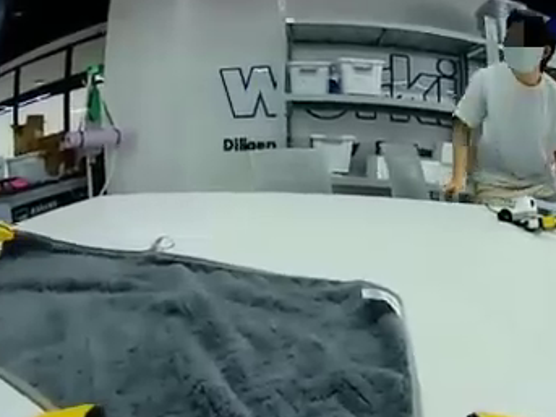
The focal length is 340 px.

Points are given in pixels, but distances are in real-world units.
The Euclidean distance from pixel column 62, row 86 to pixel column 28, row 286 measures 4.2m.
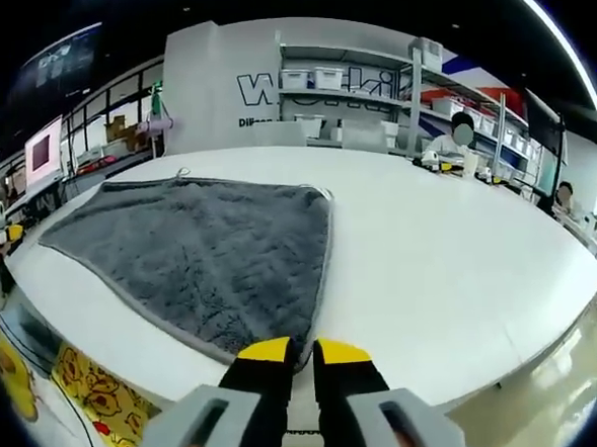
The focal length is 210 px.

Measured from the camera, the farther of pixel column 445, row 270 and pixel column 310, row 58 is pixel column 310, row 58.
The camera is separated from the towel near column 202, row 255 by 0.2m.
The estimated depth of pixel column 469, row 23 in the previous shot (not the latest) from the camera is 2.4m.
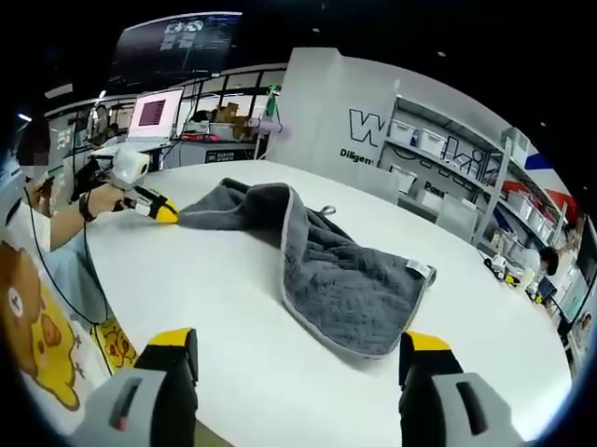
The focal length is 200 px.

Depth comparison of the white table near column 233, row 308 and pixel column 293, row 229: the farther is pixel column 293, row 229.
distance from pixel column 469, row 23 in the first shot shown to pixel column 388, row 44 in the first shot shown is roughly 0.9m
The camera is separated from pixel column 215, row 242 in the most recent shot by 0.3m.
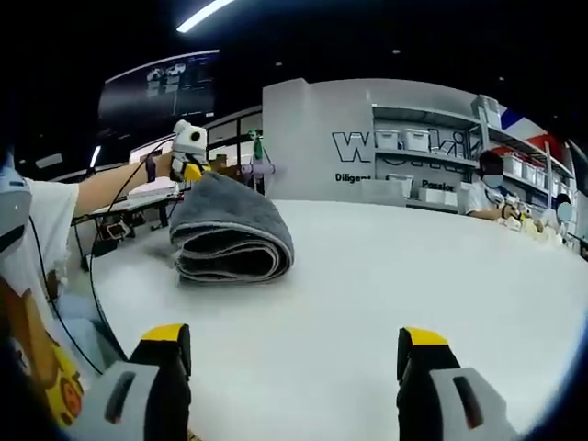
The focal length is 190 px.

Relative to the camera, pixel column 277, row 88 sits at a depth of 2.5m.
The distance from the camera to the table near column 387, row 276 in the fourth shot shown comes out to 0.3m.
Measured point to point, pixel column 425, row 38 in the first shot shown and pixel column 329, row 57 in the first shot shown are 0.8m apart.
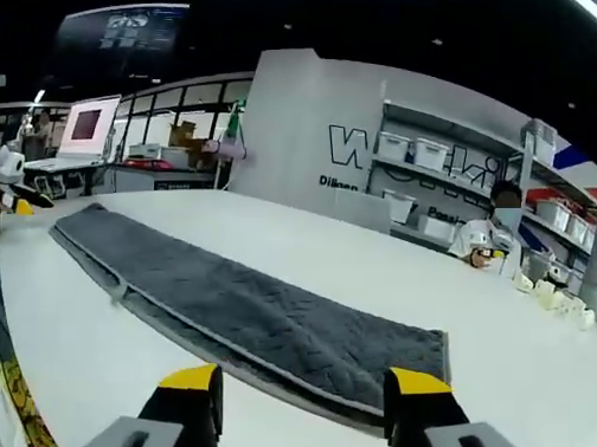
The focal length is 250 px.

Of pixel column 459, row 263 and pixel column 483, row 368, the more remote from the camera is pixel column 459, row 263.
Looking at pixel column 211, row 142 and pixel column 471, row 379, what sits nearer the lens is pixel column 471, row 379.
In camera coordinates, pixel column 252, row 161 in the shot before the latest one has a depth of 2.4m.
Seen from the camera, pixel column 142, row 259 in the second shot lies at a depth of 0.2m.
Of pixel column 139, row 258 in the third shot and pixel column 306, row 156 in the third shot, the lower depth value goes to pixel column 139, row 258 in the third shot.
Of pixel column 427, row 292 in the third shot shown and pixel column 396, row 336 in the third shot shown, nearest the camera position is pixel column 396, row 336 in the third shot shown.
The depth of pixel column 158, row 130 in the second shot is 2.0m.
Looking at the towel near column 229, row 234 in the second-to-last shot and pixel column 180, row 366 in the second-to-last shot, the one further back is the towel near column 229, row 234 in the second-to-last shot.
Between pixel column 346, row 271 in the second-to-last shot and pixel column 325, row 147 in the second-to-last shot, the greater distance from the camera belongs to pixel column 325, row 147 in the second-to-last shot.
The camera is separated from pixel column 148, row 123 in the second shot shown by 1.8m.
